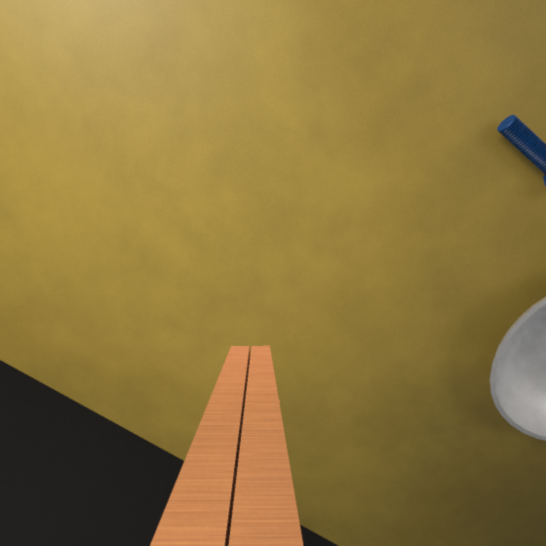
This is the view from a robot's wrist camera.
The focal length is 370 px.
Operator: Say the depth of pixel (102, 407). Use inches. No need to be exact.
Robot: 11 inches
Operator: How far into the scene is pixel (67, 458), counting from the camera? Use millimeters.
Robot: 489 millimeters
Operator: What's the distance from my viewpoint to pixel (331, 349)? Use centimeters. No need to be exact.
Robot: 26 centimeters
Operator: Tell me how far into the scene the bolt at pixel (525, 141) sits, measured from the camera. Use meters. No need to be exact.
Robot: 0.19 meters
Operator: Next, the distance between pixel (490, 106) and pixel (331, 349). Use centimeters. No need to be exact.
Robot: 17 centimeters
